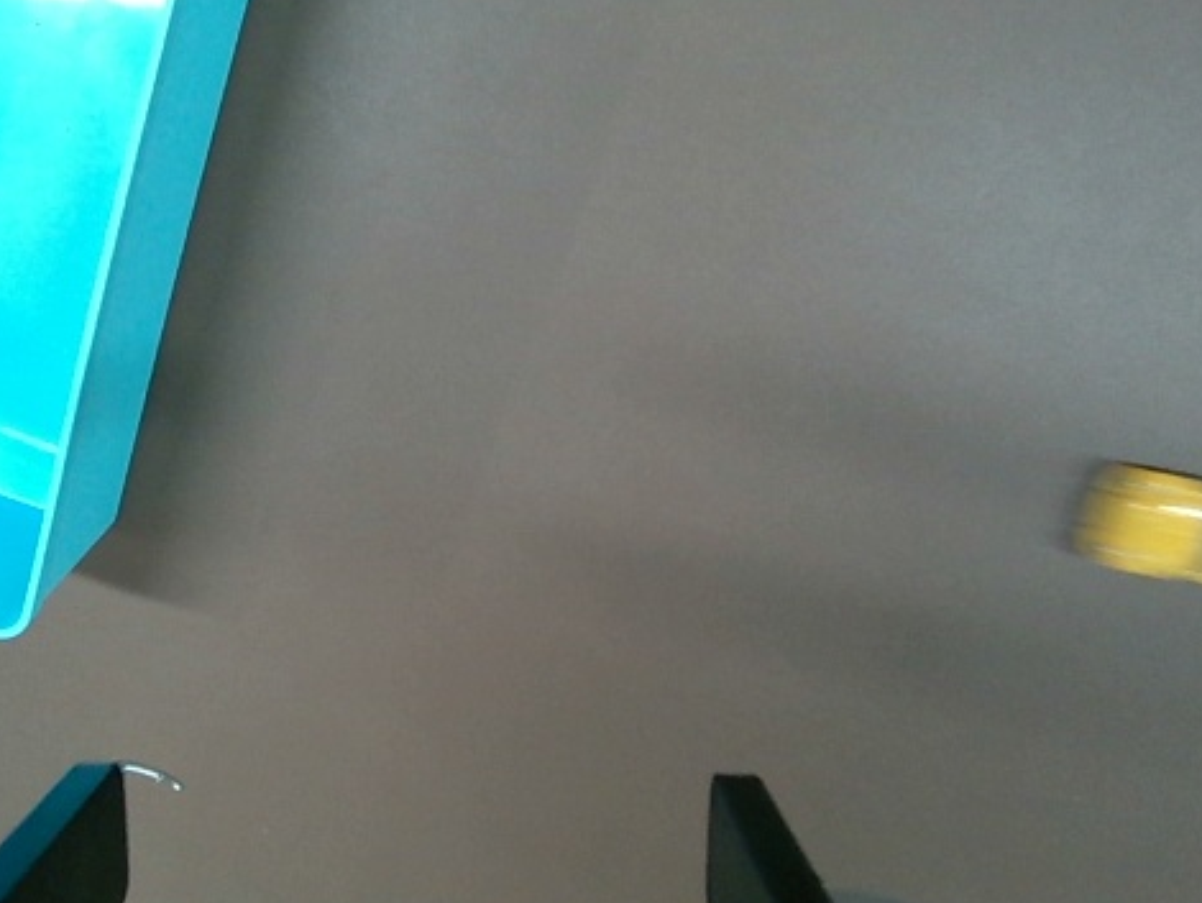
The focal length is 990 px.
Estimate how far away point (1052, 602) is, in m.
0.463
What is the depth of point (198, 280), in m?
0.452
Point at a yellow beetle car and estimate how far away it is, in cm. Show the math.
Position in the image: (1152, 520)
Edge pixels: (1180, 579), (1199, 479)
Size in pixels = sqrt((1199 - 1180)^2 + (579 - 479)^2) = 102 px
Physical size: about 4.7 cm
Depth = focal length * physical size / size in pixels = 990 * 4.7 / 102 = 45.6 cm
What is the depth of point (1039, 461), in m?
0.446
